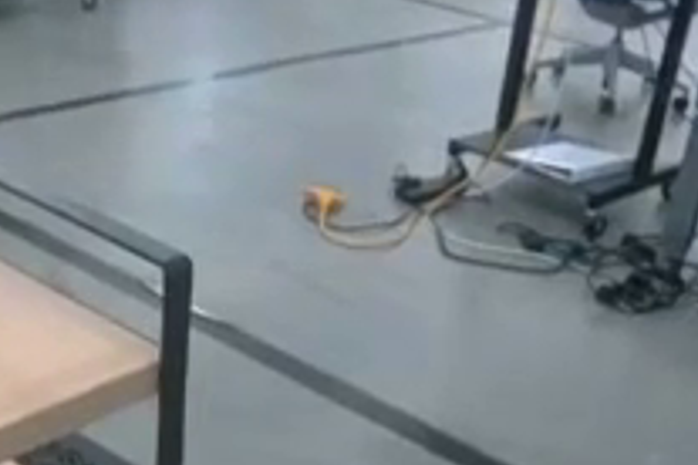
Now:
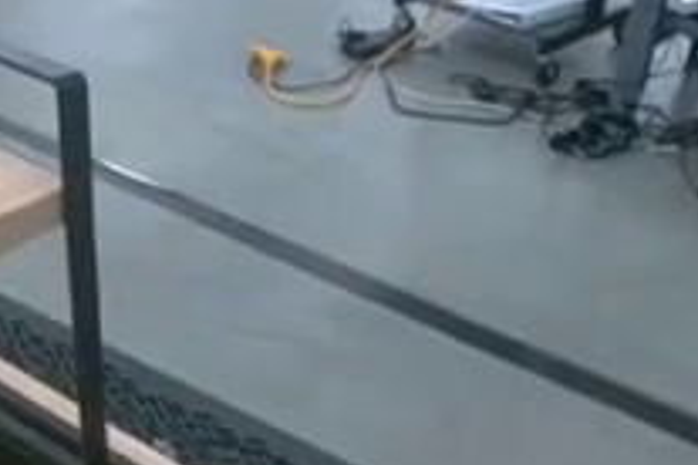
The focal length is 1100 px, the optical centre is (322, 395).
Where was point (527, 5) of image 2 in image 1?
[577, 160]
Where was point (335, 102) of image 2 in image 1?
[387, 244]
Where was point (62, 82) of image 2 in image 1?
[169, 265]
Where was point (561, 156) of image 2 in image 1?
[606, 309]
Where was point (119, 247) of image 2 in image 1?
hidden
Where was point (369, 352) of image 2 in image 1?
out of view
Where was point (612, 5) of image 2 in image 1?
[660, 164]
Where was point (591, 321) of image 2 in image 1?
out of view
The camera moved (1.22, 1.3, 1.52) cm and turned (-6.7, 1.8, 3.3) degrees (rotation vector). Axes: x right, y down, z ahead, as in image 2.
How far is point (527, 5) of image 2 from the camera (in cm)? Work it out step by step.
Match in image 1: (577, 160)
Lens distortion: small
Corrected for the turn = (577, 160) rotated by (6.7, -1.8, -3.3) degrees = (531, 10)
Disparity in y = 10 − 5 = 5 px, too small to triangulate
Depth by eye ≈ 322.0 cm
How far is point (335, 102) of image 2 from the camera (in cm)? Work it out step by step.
Match in image 1: (387, 244)
Lens distortion: small
Corrected for the turn = (387, 244) rotated by (6.7, -1.8, -3.3) degrees = (341, 108)
Disparity in x = 341 − 335 = 6 px, too small to triangulate
Depth by eye ≈ 291.7 cm
